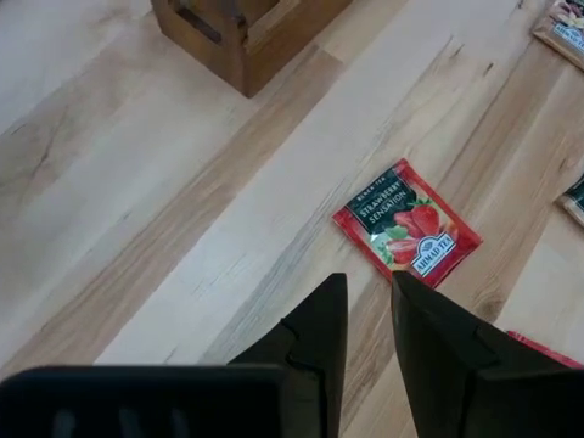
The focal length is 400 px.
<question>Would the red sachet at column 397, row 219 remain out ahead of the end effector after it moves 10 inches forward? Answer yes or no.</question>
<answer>no</answer>
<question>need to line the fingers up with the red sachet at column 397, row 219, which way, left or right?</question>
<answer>right</answer>
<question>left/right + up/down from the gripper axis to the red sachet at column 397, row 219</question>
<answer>right: 1.1 inches, down: 1.1 inches</answer>
